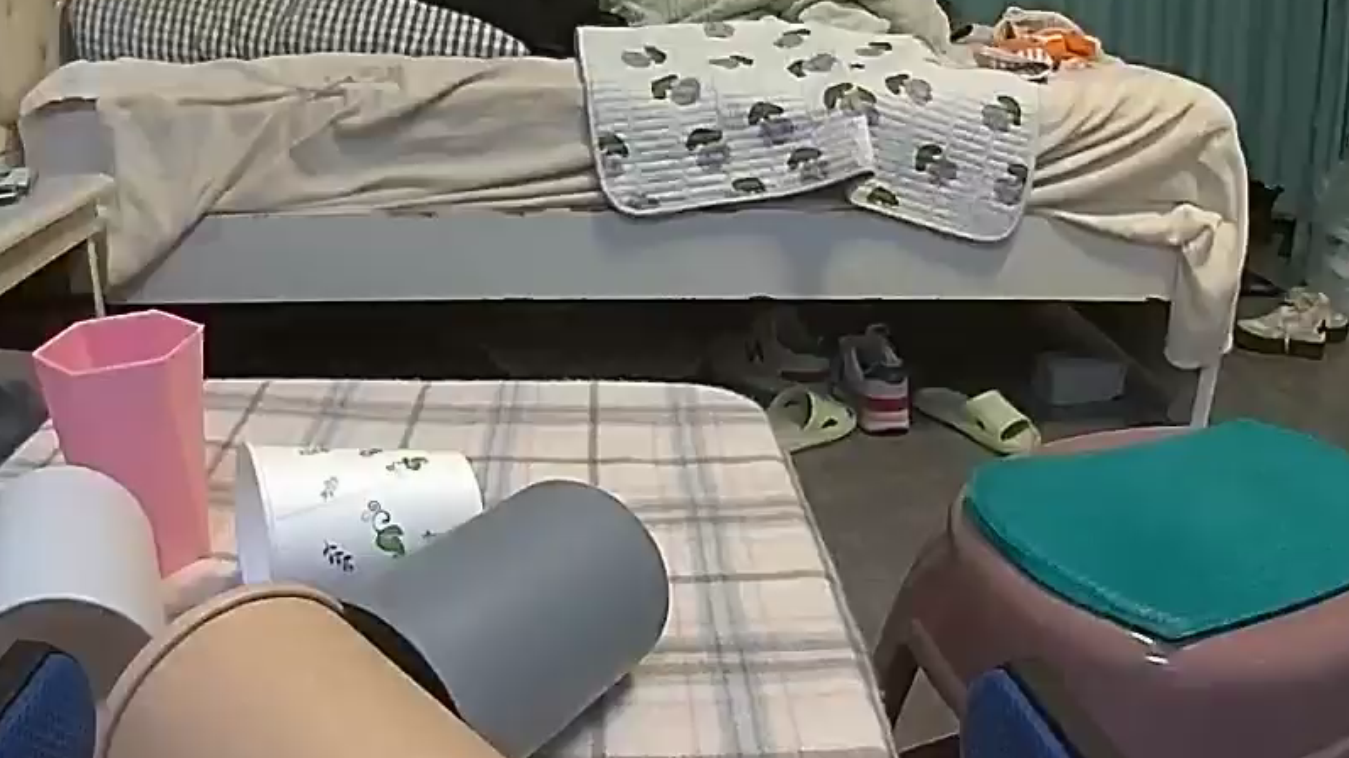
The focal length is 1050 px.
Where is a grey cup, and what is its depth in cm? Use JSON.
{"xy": [518, 615], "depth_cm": 28.5}
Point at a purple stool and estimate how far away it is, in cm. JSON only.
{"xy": [1217, 706], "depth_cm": 38.8}
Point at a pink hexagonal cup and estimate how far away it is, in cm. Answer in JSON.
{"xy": [132, 428], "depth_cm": 37.5}
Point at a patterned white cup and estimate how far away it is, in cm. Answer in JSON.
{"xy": [366, 513], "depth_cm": 35.3}
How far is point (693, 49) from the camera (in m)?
1.495
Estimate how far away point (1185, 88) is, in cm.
140.1
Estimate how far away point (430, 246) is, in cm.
147.9
